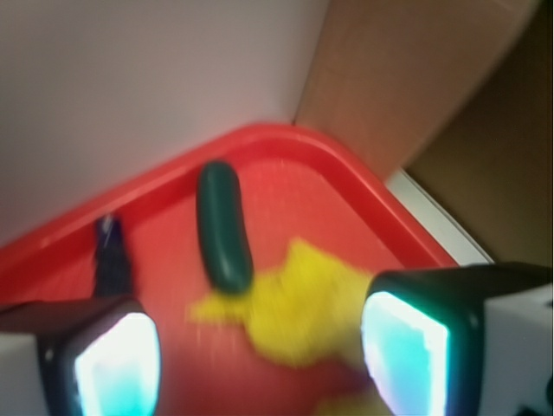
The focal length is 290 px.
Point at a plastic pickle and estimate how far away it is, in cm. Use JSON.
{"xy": [223, 226], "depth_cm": 13.6}
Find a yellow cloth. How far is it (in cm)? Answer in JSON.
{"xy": [299, 308], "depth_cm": 11.6}
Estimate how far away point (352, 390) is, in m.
0.126
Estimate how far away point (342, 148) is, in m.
0.174
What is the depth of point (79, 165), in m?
0.131
